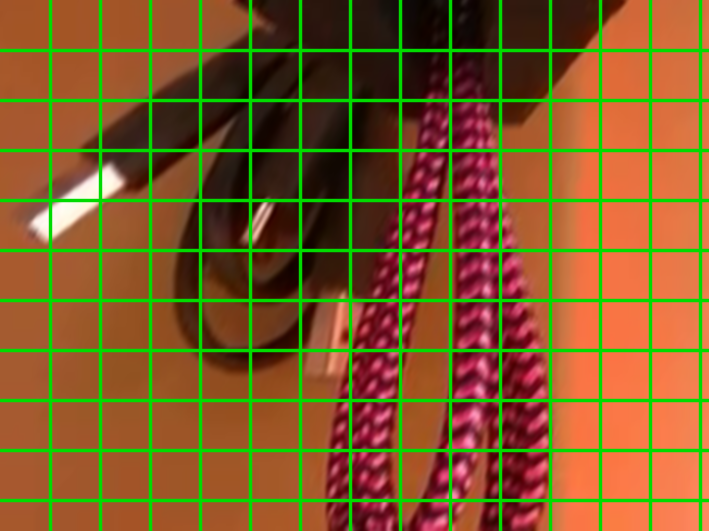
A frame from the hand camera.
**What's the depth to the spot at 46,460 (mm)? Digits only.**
152

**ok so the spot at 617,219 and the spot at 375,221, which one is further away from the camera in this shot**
spot at 617,219

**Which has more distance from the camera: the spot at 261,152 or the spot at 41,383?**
spot at 41,383

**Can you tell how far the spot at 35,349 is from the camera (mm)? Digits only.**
157

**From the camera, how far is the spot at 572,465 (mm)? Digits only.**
143

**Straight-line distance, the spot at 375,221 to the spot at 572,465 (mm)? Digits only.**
55

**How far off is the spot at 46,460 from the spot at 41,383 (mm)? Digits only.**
13

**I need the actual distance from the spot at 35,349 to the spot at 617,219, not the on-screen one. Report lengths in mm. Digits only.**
103

